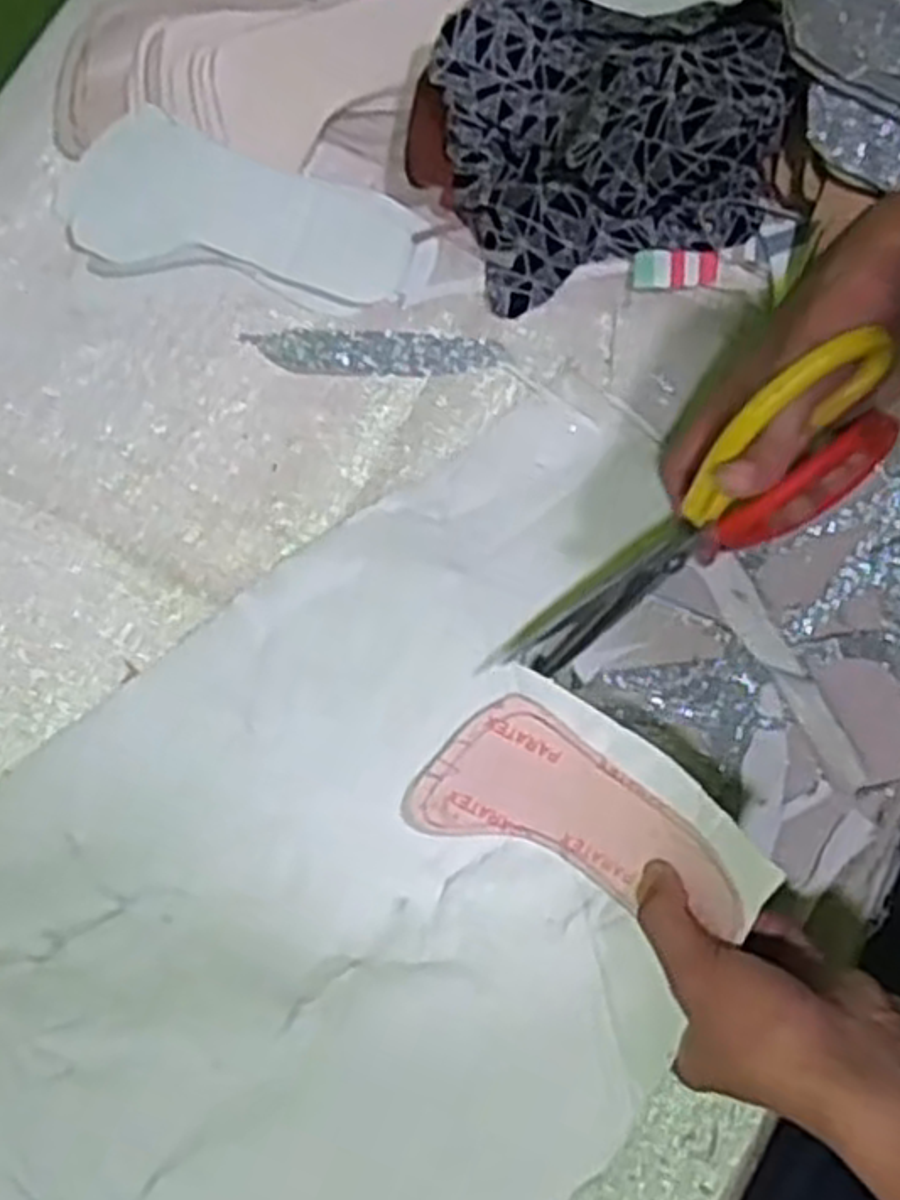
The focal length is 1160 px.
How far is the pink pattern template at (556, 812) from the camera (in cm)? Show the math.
Edges: (403, 796), (746, 922)
Actual size ~ 16.2 cm
Apparent size = sqrt((746 - 403)**2 + (922 - 796)**2) = 365 px
Depth = focal length * actual size / apparent size = 1160 * 16.2 / 365 = 51.5 cm
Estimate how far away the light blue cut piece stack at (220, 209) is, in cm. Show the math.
Edges: (71, 167), (406, 292)
Actual size ~ 18.5 cm
Apparent size = sqrt((406 - 71)**2 + (292 - 167)**2) = 358 px
Depth = focal length * actual size / apparent size = 1160 * 18.5 / 358 = 59.9 cm
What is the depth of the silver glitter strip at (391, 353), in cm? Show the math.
Edges: (255, 349), (506, 358)
Actual size ~ 13.0 cm
Apparent size = sqrt((506 - 255)**2 + (358 - 349)**2) = 251 px
Depth = focal length * actual size / apparent size = 1160 * 13.0 / 251 = 60.1 cm
